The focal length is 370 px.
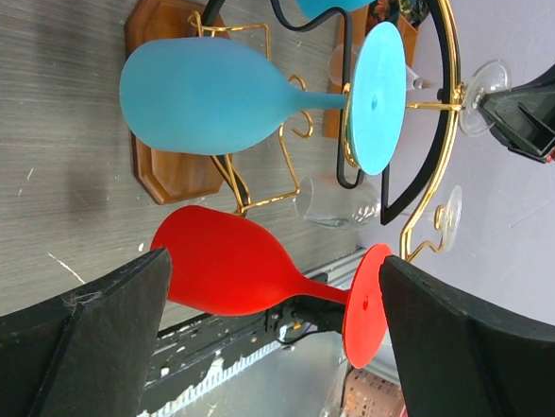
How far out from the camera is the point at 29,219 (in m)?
0.32

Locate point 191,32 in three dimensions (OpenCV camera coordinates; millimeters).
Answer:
(-92, -186, 394)

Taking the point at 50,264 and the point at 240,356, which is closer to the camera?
the point at 50,264

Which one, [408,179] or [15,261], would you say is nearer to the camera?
[15,261]

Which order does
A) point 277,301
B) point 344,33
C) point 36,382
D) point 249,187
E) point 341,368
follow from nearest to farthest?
point 36,382 → point 277,301 → point 344,33 → point 249,187 → point 341,368

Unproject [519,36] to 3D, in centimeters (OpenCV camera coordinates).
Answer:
(47.2, -33.5, 71.5)

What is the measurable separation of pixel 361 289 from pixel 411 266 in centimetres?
8.9

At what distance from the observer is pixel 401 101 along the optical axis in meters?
0.22

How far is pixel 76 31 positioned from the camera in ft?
1.05

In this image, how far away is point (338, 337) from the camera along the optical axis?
0.93m

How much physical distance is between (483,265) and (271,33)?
2.122 feet

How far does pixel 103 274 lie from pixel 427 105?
0.34 m

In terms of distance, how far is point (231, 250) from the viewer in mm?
268

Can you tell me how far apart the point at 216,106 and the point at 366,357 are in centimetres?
17.6

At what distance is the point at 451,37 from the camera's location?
247 mm

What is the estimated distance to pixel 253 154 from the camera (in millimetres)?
538

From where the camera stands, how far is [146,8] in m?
0.36

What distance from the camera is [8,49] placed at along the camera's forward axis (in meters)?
0.29

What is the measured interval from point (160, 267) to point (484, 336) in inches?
4.09

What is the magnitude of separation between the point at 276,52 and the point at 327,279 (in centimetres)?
48.3

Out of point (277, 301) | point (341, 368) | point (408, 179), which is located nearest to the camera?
point (277, 301)

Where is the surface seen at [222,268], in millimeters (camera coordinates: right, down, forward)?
(-39, 42, 264)

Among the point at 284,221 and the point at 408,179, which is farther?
the point at 408,179
